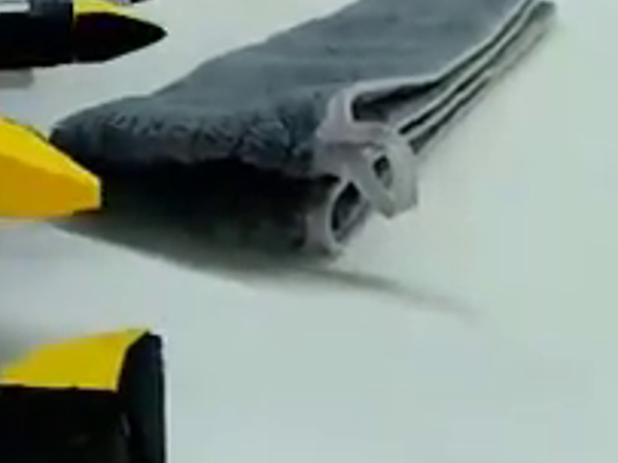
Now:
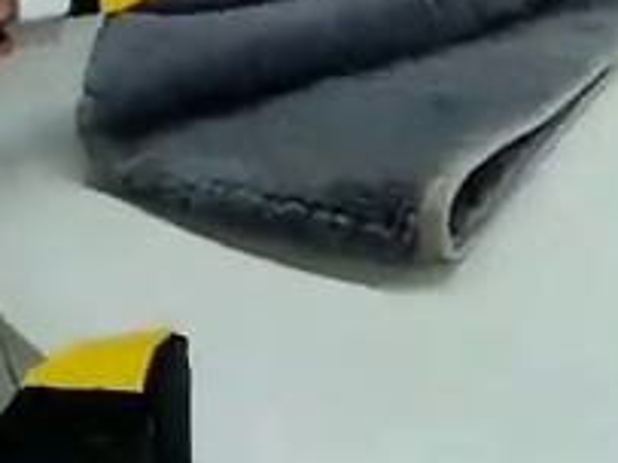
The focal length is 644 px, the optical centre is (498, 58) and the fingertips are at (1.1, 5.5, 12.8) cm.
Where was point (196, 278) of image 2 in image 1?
[144, 294]
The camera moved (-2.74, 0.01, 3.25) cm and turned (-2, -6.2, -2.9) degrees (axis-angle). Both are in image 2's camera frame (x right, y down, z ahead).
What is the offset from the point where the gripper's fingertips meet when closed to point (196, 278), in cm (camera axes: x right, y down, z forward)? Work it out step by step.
In image 1: (144, 294)
Lens distortion: too large to triangulate
Estimated depth ≈ 19.4 cm
Right of the camera ≈ -10.4 cm
Down from the camera ≈ 7.6 cm
From the fingertips = (right, down, depth) - fingertips = (-10.4, 7.6, 19.4) - (1.1, 5.5, 12.8) = (-11.5, 2.1, 6.6) cm
Between the fingers? no
